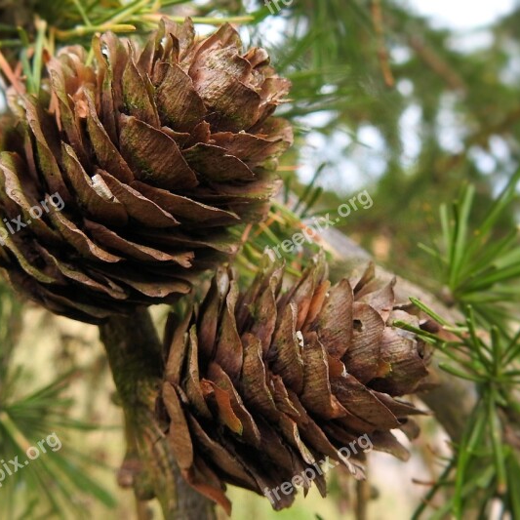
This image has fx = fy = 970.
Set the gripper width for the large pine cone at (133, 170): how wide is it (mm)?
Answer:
~30 millimetres.
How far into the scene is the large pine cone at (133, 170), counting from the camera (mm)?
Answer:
~85 millimetres.
